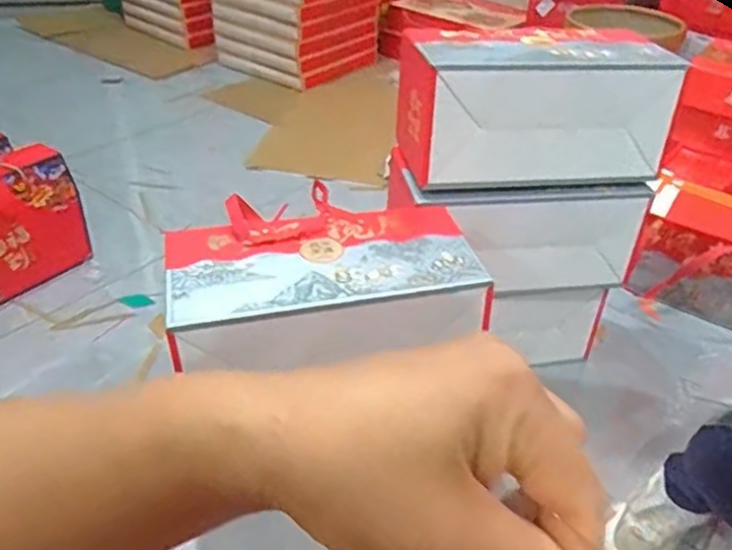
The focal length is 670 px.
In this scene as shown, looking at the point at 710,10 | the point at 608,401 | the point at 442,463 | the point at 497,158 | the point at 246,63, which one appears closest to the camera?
the point at 442,463

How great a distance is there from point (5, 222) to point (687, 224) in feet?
4.710

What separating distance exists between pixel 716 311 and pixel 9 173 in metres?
1.513

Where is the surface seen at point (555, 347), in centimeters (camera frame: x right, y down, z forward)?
(35.7, 13.7, 126.3)

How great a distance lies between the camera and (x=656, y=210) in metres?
1.482

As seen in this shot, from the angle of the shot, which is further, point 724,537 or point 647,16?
point 647,16

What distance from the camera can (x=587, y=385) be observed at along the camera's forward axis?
4.491 feet

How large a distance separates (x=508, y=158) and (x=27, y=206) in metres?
0.981

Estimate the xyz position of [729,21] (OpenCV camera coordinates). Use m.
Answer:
(1.124, -0.782, 2.048)

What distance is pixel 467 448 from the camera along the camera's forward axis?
17.7 centimetres

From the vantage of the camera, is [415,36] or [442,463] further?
[415,36]

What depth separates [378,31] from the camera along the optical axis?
2.808m

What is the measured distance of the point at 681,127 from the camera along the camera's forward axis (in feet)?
5.586

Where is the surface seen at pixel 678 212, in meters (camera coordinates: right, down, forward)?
(0.692, -0.138, 1.473)

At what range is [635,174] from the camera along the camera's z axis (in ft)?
3.622

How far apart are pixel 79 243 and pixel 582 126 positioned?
1074mm

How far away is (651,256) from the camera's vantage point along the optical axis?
1.432m

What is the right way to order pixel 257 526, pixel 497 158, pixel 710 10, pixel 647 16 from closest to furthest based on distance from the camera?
pixel 257 526 < pixel 497 158 < pixel 647 16 < pixel 710 10

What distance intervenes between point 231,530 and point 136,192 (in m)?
1.379

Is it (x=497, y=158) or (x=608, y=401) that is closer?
(x=497, y=158)

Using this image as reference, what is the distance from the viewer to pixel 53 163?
1451 mm

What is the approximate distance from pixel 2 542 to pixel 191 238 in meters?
0.706

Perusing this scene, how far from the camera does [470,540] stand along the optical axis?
7.11 inches
